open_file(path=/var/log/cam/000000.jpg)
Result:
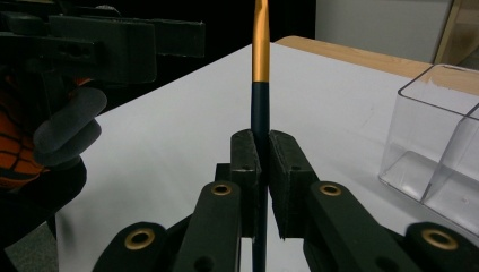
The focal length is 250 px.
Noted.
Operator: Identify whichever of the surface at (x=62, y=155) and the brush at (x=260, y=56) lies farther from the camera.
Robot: surface at (x=62, y=155)
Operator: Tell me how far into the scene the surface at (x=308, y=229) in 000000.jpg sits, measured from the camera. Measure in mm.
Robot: 71
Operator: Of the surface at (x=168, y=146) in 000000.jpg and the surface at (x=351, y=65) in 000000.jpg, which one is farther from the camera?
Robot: surface at (x=351, y=65) in 000000.jpg
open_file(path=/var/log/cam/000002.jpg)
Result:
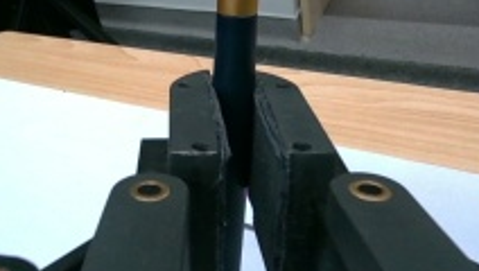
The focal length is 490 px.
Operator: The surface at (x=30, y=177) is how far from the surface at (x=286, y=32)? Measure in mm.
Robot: 1245
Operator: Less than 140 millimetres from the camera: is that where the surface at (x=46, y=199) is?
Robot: No.
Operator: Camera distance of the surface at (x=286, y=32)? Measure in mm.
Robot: 1488
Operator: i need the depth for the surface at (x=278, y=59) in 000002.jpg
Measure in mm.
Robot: 1423
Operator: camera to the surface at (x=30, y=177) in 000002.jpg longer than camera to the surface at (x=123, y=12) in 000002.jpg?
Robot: No.
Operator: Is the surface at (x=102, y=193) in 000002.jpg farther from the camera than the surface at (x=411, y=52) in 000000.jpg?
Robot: No.
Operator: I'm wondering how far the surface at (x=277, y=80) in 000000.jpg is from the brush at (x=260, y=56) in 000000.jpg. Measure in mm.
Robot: 368
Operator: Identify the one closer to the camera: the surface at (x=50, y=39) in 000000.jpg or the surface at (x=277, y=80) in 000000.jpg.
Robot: surface at (x=50, y=39) in 000000.jpg
